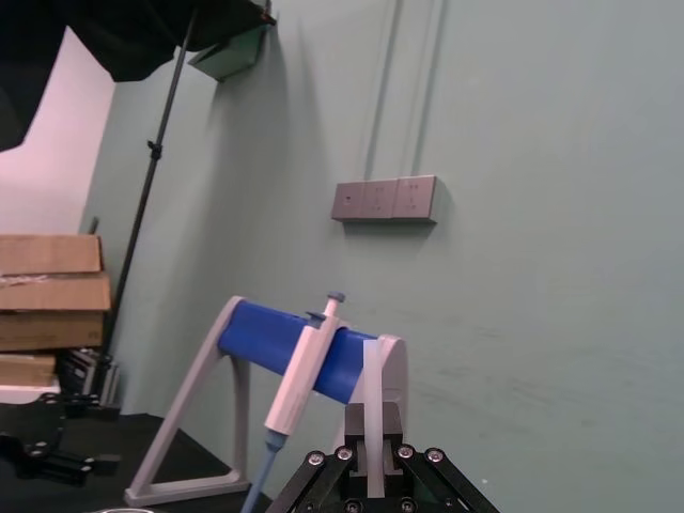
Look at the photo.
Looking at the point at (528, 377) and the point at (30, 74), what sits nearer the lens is the point at (528, 377).
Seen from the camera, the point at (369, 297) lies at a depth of 91 centimetres.
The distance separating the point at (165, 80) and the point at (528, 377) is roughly 203 centimetres.
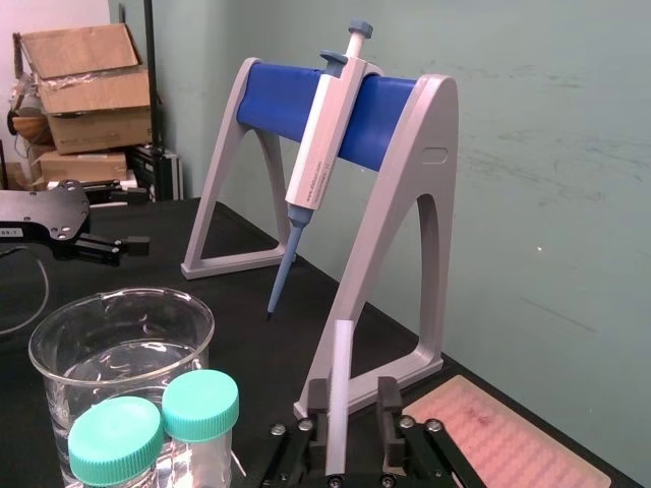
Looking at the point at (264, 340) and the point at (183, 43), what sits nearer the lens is the point at (264, 340).
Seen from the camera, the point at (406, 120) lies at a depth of 27 centimetres.
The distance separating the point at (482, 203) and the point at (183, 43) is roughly 135 centimetres.
